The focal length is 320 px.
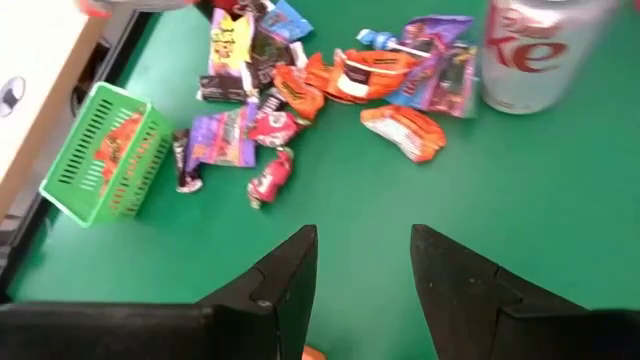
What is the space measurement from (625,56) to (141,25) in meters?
0.58

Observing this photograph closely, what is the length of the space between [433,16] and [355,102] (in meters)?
0.10

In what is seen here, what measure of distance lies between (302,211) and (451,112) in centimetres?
16.1

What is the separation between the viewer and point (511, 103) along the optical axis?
24.7cm

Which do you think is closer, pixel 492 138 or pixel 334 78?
pixel 492 138

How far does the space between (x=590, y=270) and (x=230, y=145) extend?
0.34 m

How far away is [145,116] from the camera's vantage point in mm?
350

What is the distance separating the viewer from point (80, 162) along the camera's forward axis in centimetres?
40.7

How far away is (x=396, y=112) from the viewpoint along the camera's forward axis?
290 mm

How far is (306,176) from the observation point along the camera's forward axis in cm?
32.4

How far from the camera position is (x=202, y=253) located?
1.137 ft

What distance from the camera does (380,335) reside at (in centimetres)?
26.4

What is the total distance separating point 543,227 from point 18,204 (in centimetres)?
69.4

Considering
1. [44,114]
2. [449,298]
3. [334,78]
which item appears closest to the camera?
[449,298]

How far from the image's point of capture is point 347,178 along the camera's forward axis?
308 millimetres

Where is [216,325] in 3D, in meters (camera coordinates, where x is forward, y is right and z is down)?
(0.035, -0.012, 0.016)

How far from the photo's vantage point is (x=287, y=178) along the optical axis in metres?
0.33

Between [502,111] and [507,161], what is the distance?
0.04 m

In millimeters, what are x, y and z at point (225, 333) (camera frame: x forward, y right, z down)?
(37, -11, 17)

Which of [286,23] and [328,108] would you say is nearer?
[328,108]

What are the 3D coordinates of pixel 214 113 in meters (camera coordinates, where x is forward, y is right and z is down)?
(0.389, -0.130, -0.085)

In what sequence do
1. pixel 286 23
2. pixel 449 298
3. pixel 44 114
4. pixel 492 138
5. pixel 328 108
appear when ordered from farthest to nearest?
1. pixel 44 114
2. pixel 286 23
3. pixel 328 108
4. pixel 492 138
5. pixel 449 298

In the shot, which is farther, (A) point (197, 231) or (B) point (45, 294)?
(B) point (45, 294)
